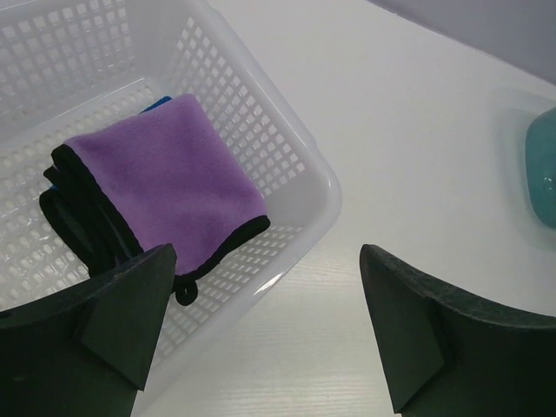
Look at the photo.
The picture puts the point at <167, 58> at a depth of 0.32m.
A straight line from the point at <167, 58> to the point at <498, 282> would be 0.53m long.
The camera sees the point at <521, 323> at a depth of 0.06m.
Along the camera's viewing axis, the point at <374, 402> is 0.38m out.
